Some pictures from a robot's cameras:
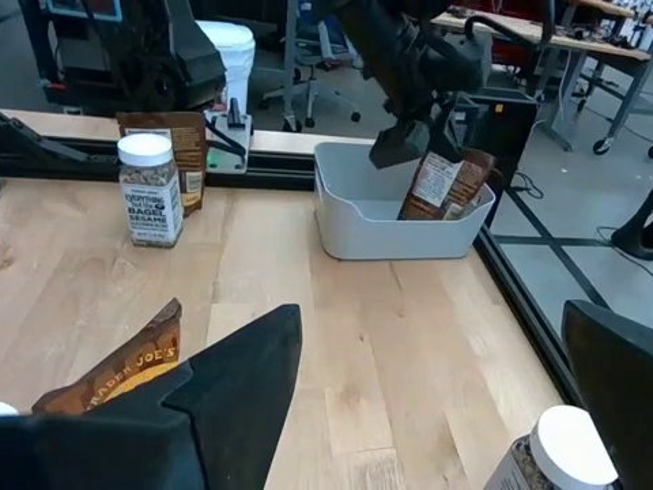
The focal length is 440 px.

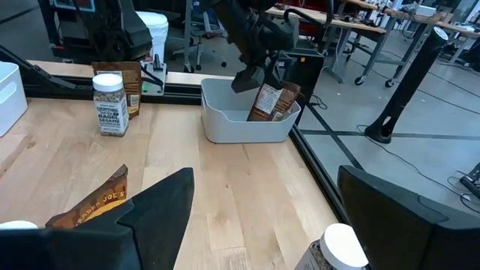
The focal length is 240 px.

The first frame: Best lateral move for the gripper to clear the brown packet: right.
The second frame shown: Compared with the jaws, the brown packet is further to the left in the image.
